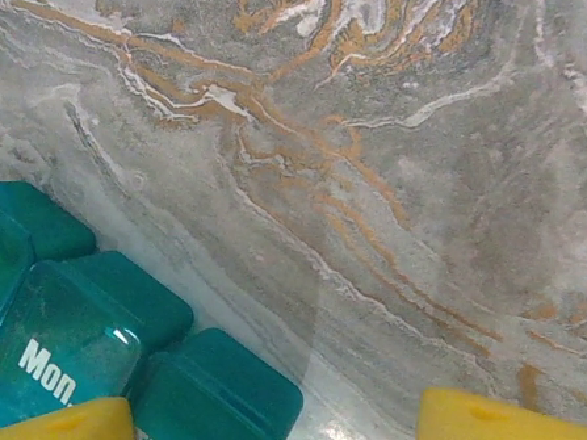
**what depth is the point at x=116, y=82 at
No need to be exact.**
11 cm

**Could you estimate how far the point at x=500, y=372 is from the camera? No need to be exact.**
10 cm

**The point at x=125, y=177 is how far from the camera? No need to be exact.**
11 cm

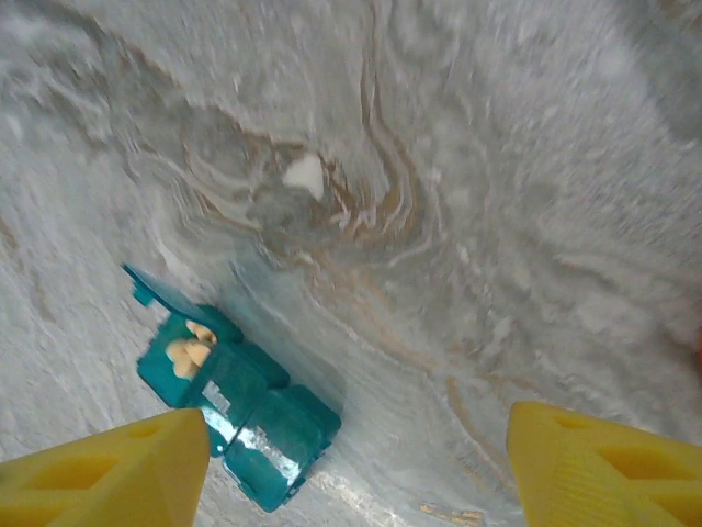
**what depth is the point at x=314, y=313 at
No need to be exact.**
18 cm

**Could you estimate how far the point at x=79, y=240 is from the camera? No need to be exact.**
23 cm

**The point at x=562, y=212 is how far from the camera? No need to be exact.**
16 cm

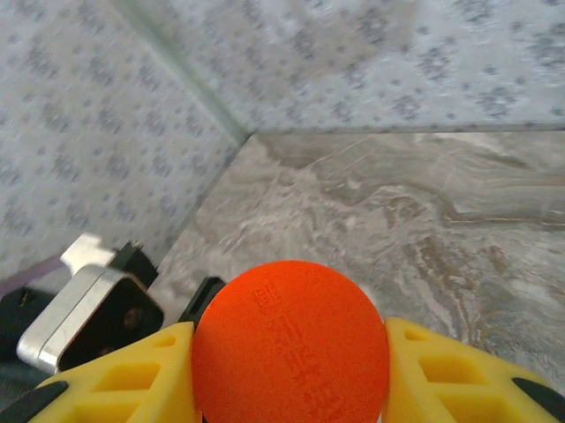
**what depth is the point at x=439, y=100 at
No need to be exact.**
45 cm

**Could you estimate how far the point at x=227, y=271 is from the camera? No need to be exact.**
56 cm

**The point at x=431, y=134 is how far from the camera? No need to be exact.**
49 cm

